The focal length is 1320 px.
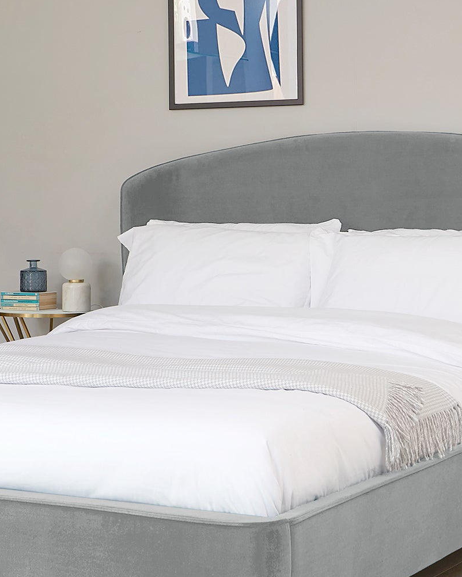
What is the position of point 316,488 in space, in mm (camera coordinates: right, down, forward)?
(171, 403, 2702)

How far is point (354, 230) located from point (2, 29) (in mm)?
1778

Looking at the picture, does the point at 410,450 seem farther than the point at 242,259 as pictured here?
No

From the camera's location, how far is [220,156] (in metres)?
4.97

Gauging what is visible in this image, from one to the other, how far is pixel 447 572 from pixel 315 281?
111cm

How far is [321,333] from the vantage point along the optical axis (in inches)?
153

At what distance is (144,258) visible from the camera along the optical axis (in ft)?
15.6

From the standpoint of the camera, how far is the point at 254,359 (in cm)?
351

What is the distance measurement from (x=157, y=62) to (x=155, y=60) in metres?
0.01

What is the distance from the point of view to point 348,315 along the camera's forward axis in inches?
157

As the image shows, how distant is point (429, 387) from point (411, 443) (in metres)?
0.31

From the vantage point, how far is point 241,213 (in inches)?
194

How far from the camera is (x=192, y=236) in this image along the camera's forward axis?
4709mm

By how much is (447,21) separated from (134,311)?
1535 mm

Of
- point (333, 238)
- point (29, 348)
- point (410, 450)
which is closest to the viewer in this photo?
point (410, 450)

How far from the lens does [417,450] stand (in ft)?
10.2

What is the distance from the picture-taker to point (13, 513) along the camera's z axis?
2687mm

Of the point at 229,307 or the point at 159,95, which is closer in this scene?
the point at 229,307

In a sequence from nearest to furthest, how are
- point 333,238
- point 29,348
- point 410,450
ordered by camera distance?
point 410,450, point 29,348, point 333,238

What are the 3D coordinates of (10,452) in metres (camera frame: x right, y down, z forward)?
(-0.47, 0.35, 2.79)

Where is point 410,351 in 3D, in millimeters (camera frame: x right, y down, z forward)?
(500, 175, 3755)

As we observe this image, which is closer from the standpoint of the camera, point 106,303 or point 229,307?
point 229,307

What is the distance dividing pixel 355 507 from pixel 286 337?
1258 millimetres
